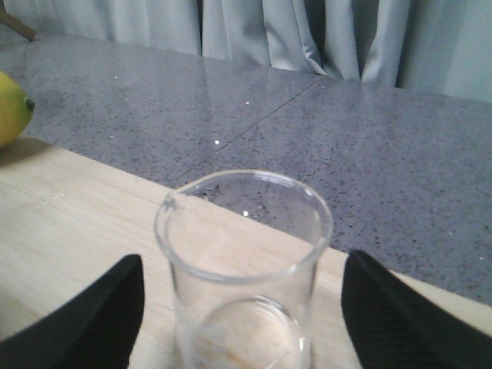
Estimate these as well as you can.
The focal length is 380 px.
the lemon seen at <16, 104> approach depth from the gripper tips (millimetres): 151
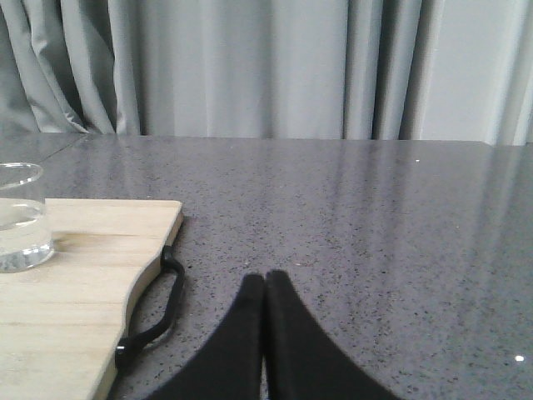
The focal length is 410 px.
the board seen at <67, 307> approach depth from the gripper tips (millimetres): 100
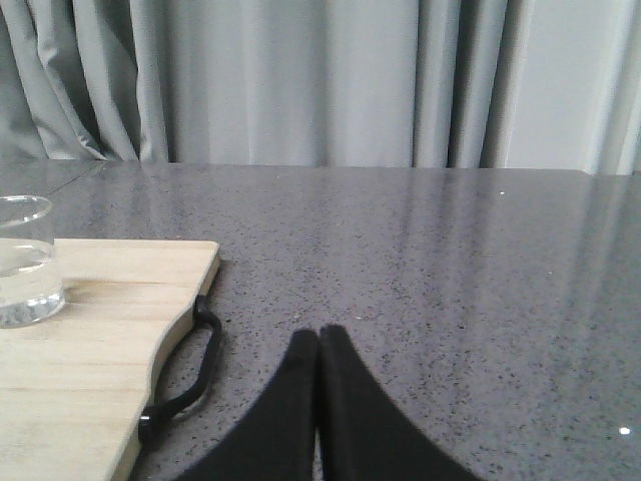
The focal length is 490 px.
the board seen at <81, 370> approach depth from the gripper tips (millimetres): 100
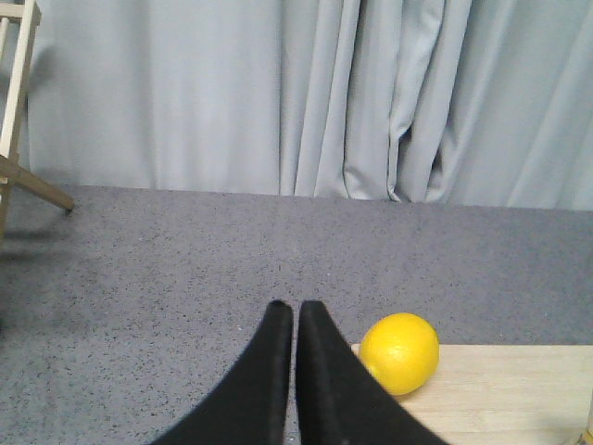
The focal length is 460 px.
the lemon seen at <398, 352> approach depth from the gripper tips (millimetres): 235
